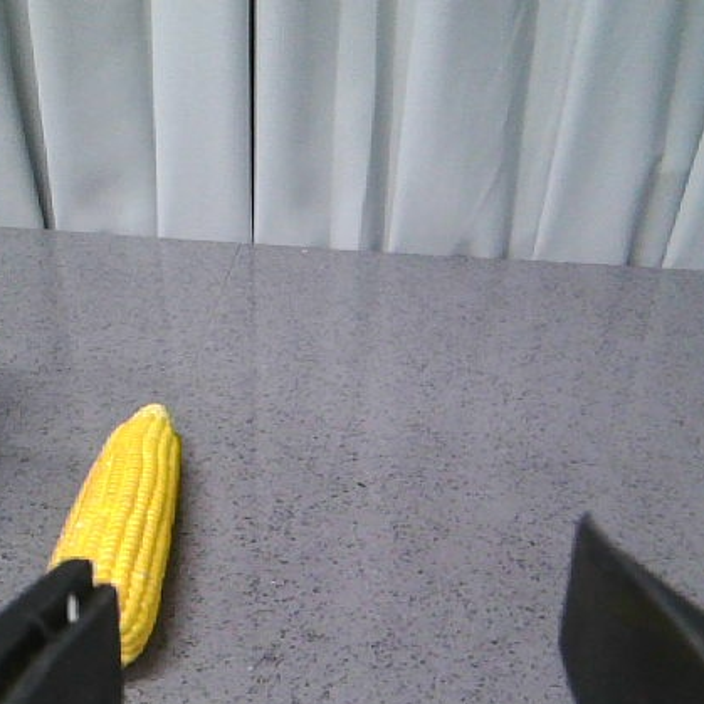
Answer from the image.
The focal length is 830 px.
Input: Holding the corn in place, would the gripper need a rightward shift to come in line with it?
Output: Nope.
Input: Would advancing the gripper 500 millimeters along its pointing direction carry the fingertips beyond the point level with the corn?
Output: Yep.
